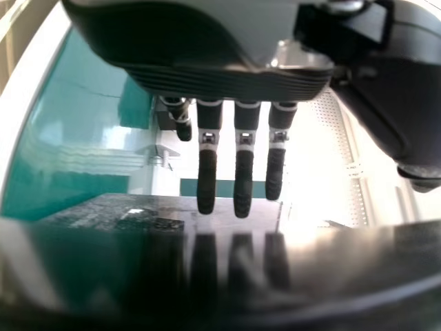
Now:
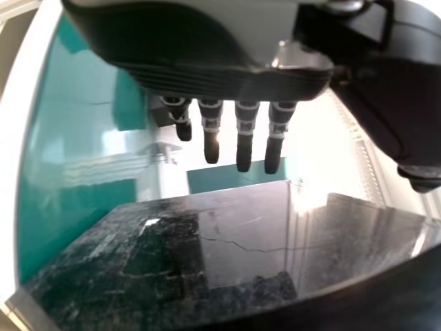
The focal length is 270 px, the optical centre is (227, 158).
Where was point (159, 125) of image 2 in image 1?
[161, 128]
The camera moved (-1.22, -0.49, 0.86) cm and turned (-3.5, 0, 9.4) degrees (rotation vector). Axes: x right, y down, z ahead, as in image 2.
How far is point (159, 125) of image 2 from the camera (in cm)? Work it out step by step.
Match in image 1: (161, 128)
Lens distortion: small
Corrected for the turn = (161, 128) rotated by (3.5, 0, -9.4) degrees = (155, 123)
Disparity in x = 155 − 159 = -4 px, too small to triangulate
Depth by eye ≈ 83.8 cm
